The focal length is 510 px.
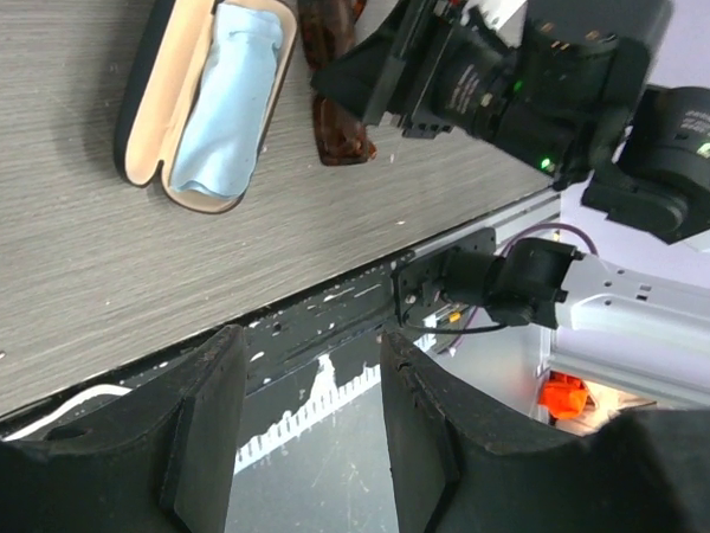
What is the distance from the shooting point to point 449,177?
0.601m

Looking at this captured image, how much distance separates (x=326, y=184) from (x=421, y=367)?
0.370 metres

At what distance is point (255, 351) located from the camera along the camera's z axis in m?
0.432

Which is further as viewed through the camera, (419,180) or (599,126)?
(419,180)

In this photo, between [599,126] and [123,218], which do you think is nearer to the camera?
[599,126]

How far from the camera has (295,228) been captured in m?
0.445

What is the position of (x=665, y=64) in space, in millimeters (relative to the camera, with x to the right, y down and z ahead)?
(385, -251, 662)

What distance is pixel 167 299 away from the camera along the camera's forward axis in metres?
0.367

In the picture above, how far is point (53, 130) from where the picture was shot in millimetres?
296

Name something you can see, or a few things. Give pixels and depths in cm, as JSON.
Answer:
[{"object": "pale blue cloth", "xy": [228, 94], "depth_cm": 35.2}]

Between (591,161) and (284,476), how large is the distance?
0.371 meters

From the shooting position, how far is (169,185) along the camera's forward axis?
13.47 inches

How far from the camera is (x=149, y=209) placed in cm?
34.7

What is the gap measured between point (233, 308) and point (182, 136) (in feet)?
0.465

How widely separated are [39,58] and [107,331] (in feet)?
0.570

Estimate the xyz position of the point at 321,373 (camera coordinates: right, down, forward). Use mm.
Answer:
(-33, 103, 491)

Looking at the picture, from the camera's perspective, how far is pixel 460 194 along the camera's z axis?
0.623 metres

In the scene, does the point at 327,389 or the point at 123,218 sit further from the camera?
the point at 327,389
